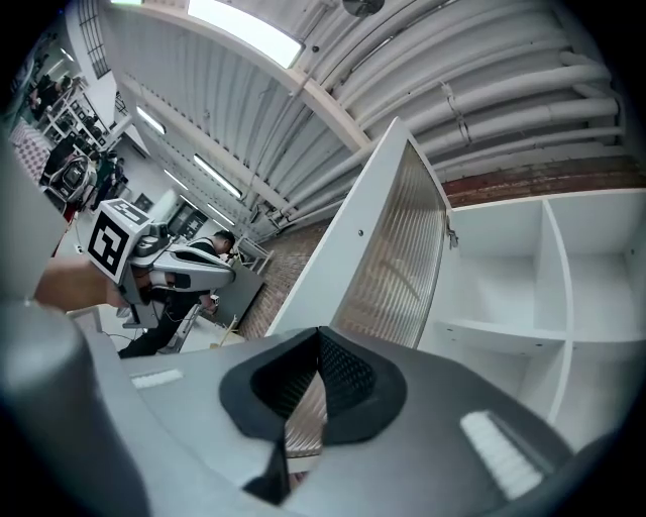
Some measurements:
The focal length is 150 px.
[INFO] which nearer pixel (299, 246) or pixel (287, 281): Pixel (287, 281)
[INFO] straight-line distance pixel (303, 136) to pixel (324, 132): 0.9 feet
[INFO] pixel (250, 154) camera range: 6.6 feet
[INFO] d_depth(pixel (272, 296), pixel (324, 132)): 1.5 feet
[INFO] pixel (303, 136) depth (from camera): 4.6 feet
